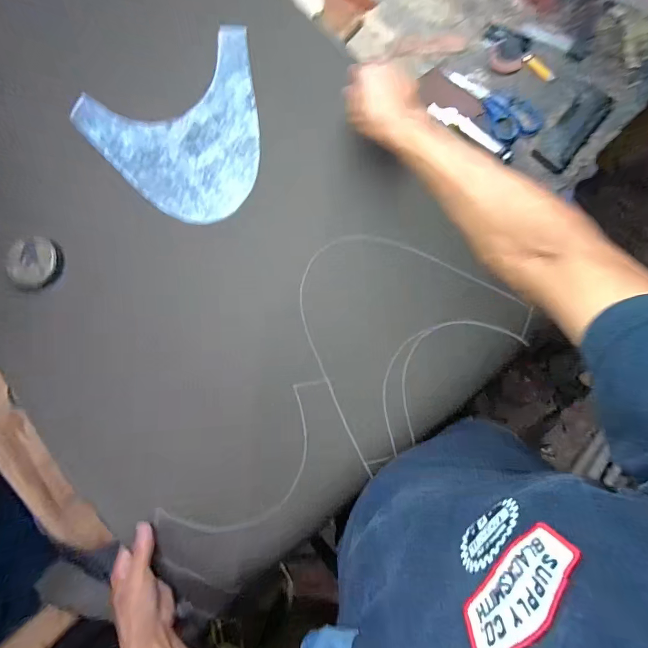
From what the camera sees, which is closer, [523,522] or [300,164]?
[523,522]

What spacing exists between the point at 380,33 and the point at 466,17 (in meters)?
0.14

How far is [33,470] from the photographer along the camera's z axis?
50.6 centimetres

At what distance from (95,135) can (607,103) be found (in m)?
0.81

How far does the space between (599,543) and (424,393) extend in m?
0.32

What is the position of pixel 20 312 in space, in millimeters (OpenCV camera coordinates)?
(-463, -17, 528)

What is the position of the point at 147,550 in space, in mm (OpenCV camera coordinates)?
(-210, 270, 411)

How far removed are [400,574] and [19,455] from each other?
56.1cm

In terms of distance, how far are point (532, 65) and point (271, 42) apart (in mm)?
419

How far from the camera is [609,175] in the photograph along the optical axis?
146.1 cm

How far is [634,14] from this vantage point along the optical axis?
574 millimetres

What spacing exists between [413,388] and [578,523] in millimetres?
297

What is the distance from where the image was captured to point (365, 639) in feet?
0.91

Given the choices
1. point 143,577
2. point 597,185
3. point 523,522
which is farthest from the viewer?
point 597,185

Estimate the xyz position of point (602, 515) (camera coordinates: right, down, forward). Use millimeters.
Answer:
(142, 98, 177)

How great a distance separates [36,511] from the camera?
50.2 centimetres

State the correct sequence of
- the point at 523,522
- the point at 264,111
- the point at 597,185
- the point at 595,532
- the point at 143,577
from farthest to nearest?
the point at 597,185 → the point at 264,111 → the point at 143,577 → the point at 523,522 → the point at 595,532

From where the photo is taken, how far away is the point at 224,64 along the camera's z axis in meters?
0.55

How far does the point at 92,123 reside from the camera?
550mm

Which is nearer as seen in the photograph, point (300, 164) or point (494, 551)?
point (494, 551)

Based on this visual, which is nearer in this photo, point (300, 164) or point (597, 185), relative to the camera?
point (300, 164)

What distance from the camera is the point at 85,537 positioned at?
50.9 cm

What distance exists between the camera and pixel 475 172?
341mm
